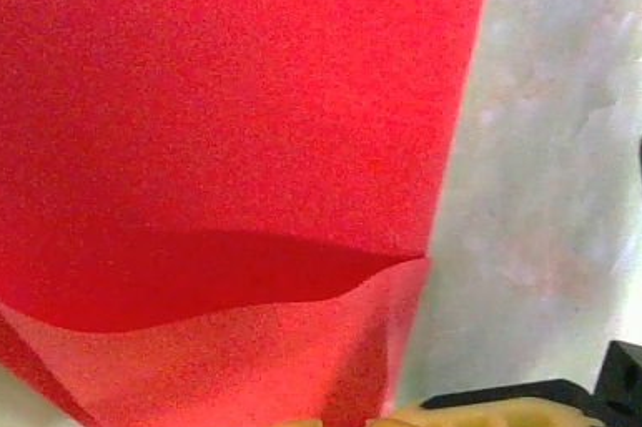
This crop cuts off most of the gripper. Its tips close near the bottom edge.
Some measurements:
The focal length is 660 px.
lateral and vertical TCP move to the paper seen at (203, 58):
2.1 centimeters left / 4.5 centimeters up
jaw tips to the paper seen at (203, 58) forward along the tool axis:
2.6 centimeters
